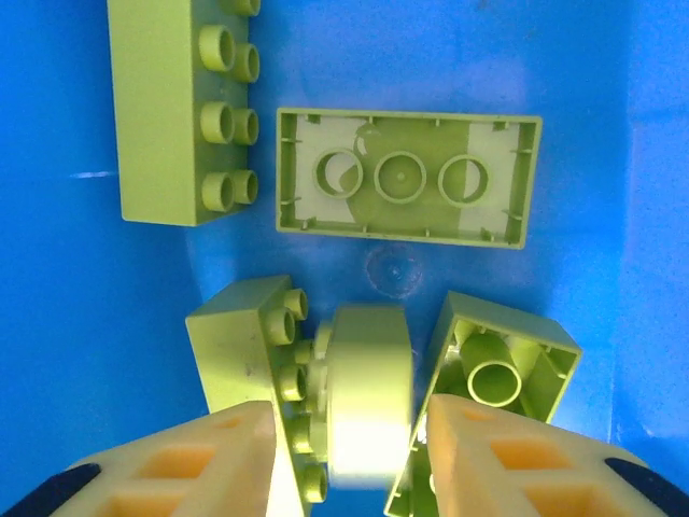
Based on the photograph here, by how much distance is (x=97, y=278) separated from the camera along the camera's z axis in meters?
0.099

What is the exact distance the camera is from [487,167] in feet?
0.341

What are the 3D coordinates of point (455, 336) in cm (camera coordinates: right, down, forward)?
(3.0, 2.2, 11.7)

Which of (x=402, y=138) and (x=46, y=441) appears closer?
(x=46, y=441)

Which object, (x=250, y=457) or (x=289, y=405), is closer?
(x=250, y=457)

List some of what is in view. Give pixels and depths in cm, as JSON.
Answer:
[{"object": "pale lime rounded brick", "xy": [366, 400], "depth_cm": 9.5}]

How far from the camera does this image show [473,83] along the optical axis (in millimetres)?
111

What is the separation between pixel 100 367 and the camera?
9.9 centimetres

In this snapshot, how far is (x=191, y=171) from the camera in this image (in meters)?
0.097

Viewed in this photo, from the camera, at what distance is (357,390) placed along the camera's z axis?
95 mm

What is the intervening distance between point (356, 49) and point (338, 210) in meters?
0.044

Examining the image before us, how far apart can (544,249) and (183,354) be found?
110mm

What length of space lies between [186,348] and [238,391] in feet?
0.099

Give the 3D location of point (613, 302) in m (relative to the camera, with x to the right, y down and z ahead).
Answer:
(0.075, 0.012, 0.117)

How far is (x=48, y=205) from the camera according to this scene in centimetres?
8.8

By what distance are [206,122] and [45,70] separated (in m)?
0.033

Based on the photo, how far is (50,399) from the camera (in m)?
0.087

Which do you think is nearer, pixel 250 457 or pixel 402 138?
pixel 250 457
